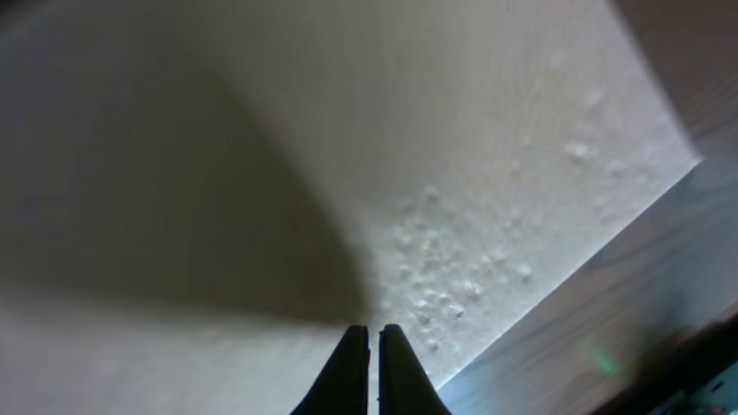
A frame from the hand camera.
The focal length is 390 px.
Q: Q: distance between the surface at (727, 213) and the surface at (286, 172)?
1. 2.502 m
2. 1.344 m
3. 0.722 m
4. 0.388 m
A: 4. 0.388 m
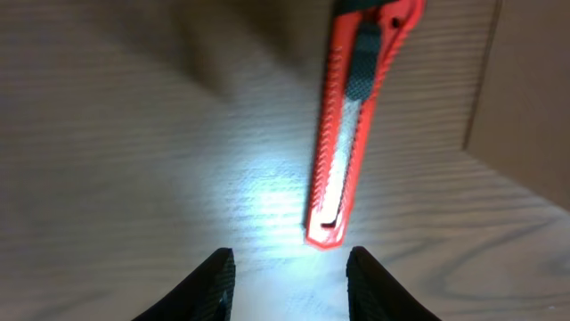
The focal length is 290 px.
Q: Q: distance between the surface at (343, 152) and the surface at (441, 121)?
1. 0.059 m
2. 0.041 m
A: 1. 0.059 m
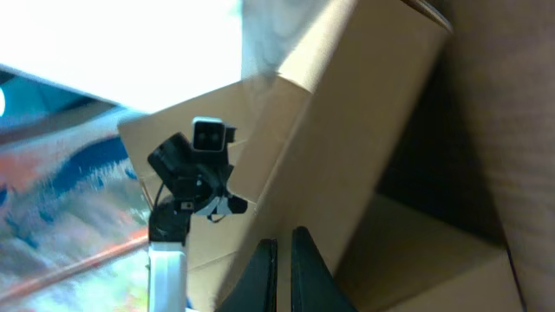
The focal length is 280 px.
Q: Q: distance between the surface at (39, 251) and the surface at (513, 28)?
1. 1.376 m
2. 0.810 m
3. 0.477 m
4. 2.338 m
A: 1. 1.376 m
